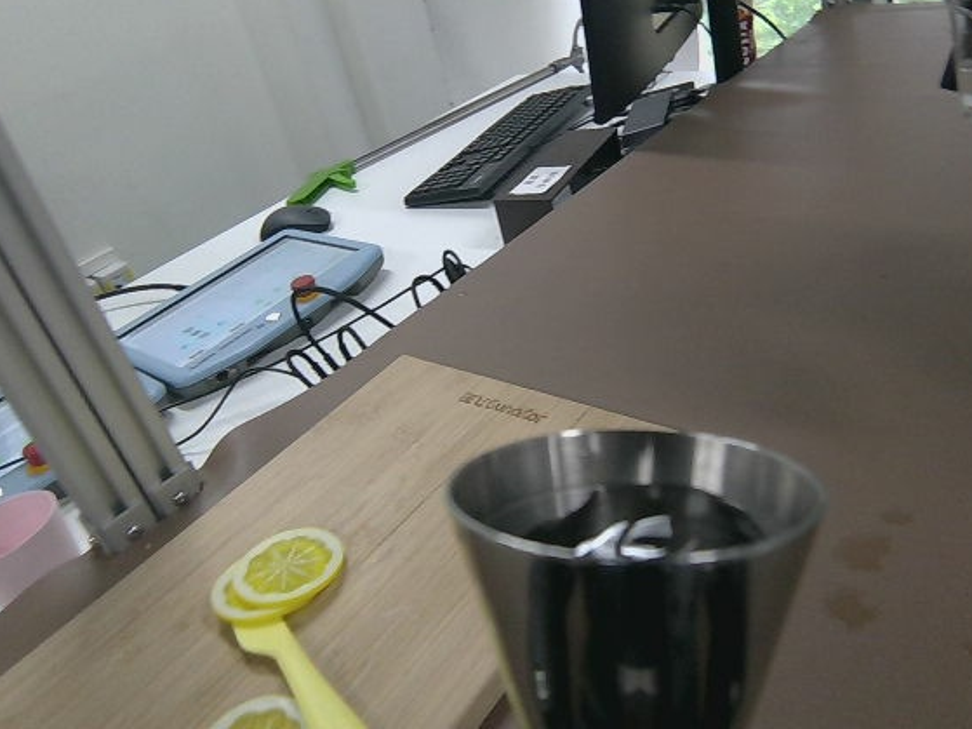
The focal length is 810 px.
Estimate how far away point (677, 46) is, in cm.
112.9
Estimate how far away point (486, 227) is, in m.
1.070
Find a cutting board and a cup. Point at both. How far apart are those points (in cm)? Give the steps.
Cutting board: at (399, 634), depth ≈ 38.7 cm
Cup: at (614, 571), depth ≈ 8.4 cm
Offset across the image ≈ 14.9 cm
Depth offset = 38.7 − 8.4 = 30.3 cm
Straight-line distance = √(offset across the image² + depth offset²) = √(14.9² + 30.3²) = 33.8 cm
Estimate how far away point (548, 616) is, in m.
0.089
